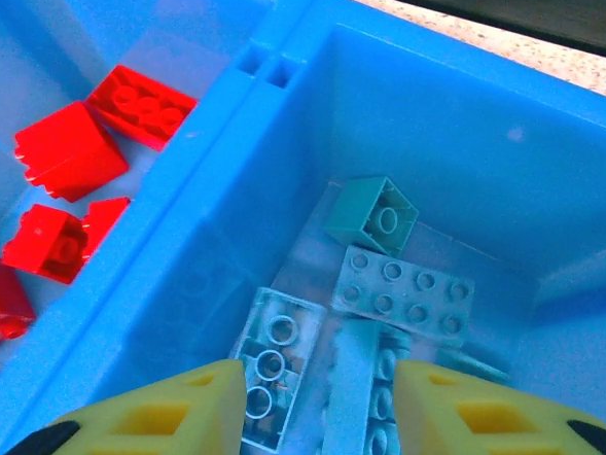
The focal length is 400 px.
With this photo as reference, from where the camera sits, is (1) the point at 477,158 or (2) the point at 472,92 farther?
(1) the point at 477,158

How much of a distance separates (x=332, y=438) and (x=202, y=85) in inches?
7.03

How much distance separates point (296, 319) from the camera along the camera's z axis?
18.8cm

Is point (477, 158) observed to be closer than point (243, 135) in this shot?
No

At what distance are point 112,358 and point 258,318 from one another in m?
0.093

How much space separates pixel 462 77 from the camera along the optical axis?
126mm

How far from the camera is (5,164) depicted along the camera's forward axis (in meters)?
0.218

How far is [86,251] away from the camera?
191mm

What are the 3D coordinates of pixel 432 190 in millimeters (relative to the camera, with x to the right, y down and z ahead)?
(60, -17, 185)

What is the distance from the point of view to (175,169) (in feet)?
0.377

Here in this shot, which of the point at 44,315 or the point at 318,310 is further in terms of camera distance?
the point at 318,310

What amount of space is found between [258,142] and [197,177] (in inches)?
0.81

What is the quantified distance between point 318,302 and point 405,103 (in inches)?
4.21

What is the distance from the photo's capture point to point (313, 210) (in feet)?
0.727

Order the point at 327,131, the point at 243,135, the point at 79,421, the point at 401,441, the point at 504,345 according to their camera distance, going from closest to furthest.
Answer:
the point at 79,421
the point at 401,441
the point at 243,135
the point at 327,131
the point at 504,345

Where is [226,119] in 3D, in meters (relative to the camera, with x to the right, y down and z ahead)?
(-0.023, -0.032, 0.120)

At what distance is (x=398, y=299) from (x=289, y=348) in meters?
0.056

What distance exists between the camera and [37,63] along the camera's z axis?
0.209 m

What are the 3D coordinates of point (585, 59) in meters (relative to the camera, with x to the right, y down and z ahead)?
(0.189, -0.112, 0.261)

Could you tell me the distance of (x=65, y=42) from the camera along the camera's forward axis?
215mm

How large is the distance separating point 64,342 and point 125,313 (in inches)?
0.62

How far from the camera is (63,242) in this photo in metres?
0.198

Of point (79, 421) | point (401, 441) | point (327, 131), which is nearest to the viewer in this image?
point (79, 421)
